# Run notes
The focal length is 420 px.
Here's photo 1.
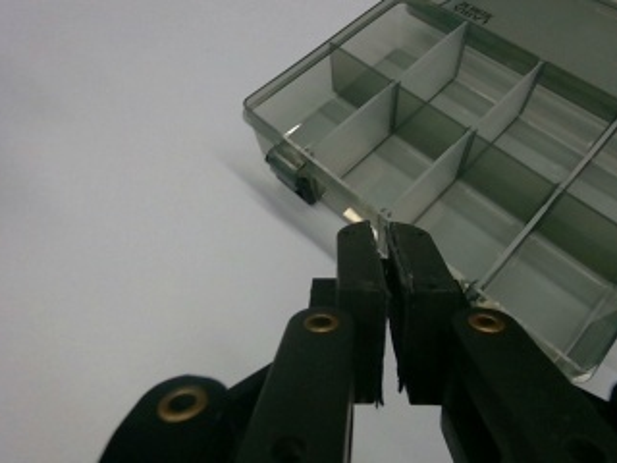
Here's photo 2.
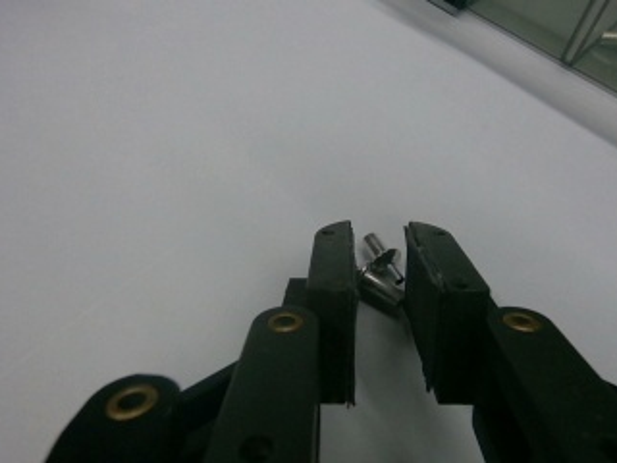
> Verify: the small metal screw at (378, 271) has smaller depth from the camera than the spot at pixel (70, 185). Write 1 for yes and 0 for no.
1
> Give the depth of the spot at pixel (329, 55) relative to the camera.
160 millimetres
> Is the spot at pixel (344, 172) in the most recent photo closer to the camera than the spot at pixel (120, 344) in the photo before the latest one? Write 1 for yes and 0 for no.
1
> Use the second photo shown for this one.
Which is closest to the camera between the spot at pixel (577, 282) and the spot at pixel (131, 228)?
the spot at pixel (577, 282)
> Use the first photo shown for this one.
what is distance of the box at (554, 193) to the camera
174 millimetres
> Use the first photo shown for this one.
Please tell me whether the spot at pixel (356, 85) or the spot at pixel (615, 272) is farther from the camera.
the spot at pixel (356, 85)
